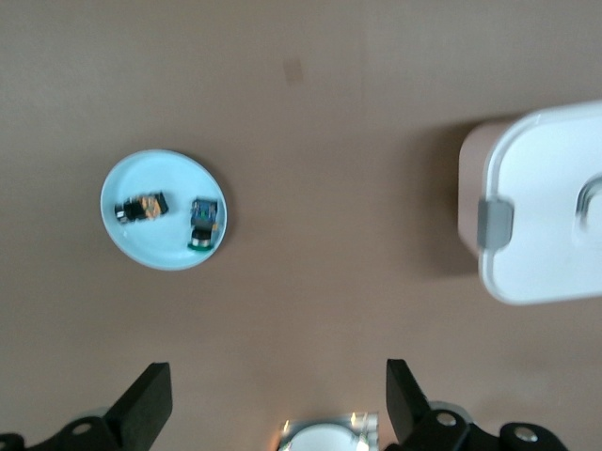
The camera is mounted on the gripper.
- 3D distance between the plate at (155, 173) and the box at (546, 201) (centimeters): 51.1
- 3D distance between point (512, 199) and the switch at (144, 208) (centimeters): 48.2
- 3D distance between point (52, 184) and point (406, 115) (centimeters): 53.0
- 3D distance between point (441, 99) and point (281, 88) (centimeters): 22.5
- 3D distance between point (156, 280) and point (355, 263) (centimeters): 32.8
- the switch at (144, 208) camera depth (centimeters): 52.9
- the box at (546, 201) depth from viewpoint (centimeters): 41.0
- proximity winner point (406, 115) vs point (355, 263): point (406, 115)
